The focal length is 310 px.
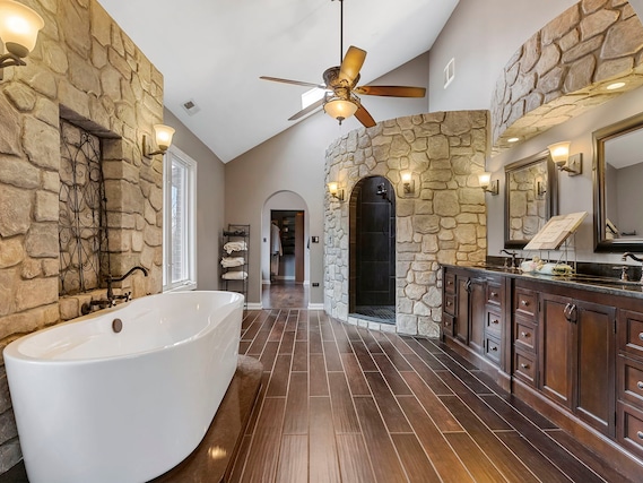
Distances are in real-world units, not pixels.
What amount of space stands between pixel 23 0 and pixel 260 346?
324 centimetres

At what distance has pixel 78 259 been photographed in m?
2.32

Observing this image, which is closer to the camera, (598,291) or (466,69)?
(598,291)

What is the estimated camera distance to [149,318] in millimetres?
2538

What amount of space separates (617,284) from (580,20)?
1859mm

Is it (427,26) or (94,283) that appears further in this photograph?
(427,26)

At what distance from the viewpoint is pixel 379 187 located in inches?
216

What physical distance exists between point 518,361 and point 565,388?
1.52 ft

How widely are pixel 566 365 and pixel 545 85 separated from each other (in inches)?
82.9

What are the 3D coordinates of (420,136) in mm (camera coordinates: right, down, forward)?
(1336, -1410, 4194)

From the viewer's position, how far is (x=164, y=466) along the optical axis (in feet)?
4.93

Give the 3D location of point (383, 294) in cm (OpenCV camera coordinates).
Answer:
(111, 95, 558)

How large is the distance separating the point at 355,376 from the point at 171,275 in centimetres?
289

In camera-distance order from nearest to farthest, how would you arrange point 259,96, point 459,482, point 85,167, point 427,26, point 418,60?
point 459,482
point 85,167
point 259,96
point 427,26
point 418,60

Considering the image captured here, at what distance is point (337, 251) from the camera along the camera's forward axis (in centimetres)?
500

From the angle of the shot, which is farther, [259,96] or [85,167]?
[259,96]

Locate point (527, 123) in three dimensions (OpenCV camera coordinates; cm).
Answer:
(192, -110, 290)

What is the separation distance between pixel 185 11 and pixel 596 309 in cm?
372

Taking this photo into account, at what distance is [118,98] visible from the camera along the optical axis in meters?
2.48

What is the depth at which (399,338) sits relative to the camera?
13.1 feet

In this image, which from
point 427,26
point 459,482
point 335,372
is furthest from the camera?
point 427,26

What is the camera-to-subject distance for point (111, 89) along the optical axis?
2400 millimetres

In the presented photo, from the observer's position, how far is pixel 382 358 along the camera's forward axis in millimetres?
3293
